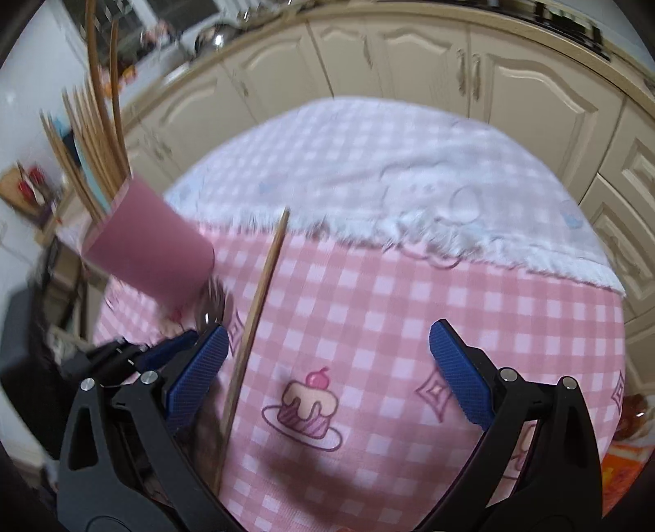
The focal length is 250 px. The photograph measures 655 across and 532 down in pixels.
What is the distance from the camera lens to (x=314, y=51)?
93.4 centimetres

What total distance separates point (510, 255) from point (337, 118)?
235 mm

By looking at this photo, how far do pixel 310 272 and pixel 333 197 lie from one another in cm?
6.7

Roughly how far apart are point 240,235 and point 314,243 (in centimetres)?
7.5

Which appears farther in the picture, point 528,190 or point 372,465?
point 528,190

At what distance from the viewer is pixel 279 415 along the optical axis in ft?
0.440

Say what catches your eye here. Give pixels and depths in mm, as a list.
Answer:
- chopstick [257, 311]: 176 mm
- cup [151, 253]: 153 mm

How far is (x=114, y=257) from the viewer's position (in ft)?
0.425

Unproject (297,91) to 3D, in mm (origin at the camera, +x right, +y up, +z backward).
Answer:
(-160, 789, -1061)

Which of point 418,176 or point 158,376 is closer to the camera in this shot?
point 158,376

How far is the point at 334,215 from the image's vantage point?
193 millimetres

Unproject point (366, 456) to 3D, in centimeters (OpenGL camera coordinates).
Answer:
(2.1, -11.7, -10.8)

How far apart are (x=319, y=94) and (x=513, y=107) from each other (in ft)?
3.224

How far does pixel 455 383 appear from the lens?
0.083m

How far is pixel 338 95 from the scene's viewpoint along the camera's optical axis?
112.7cm

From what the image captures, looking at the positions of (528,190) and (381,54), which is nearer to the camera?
(528,190)

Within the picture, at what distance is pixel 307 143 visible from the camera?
258mm

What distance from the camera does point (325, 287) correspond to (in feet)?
0.560
